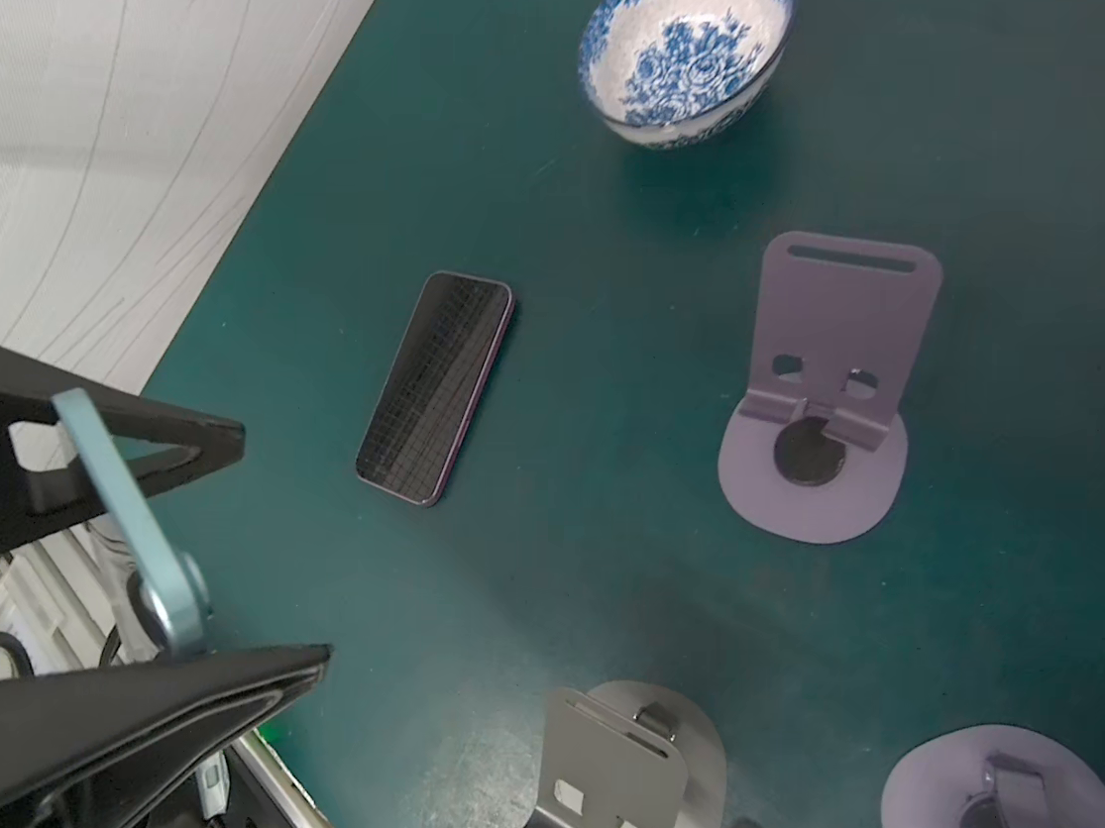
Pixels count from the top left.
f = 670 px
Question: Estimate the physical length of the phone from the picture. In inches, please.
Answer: Around 5.8 inches

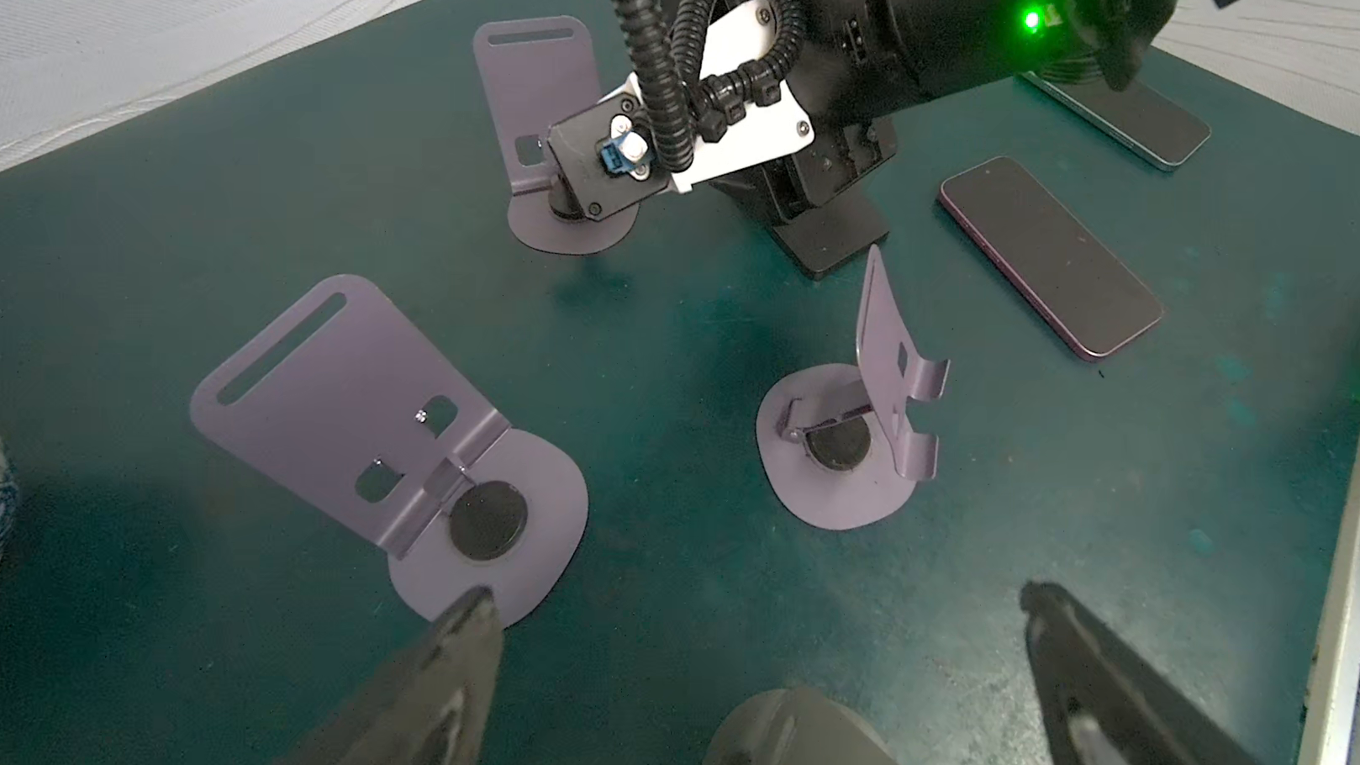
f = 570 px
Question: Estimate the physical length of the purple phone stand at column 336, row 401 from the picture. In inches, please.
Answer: Around 5.9 inches

